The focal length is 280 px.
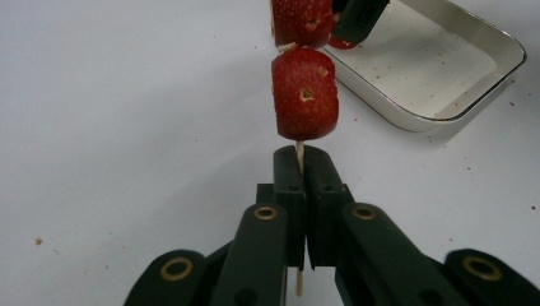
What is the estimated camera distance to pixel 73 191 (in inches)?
5.14

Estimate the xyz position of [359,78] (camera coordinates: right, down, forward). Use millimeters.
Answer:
(55, -46, 169)

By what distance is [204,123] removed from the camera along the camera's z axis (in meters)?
0.162

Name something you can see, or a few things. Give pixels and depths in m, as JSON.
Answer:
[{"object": "tan skewer", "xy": [299, 154], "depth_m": 0.096}]

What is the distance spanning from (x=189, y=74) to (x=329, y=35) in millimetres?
116

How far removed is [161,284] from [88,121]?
136mm

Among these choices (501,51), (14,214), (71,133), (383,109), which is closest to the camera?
(14,214)

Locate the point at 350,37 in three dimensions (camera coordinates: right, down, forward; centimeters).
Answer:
(5.6, -8.1, 19.2)

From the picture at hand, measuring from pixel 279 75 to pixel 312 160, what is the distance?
1.15 inches

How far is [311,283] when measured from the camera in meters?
0.113

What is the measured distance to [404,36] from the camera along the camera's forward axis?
231mm

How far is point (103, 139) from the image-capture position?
0.148 meters

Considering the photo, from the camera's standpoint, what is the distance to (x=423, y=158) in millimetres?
164

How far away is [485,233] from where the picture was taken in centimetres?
14.0

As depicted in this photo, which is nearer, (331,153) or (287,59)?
(287,59)

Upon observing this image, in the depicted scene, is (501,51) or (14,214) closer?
(14,214)

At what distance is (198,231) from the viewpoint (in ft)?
0.415

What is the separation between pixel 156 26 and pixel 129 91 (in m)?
0.069
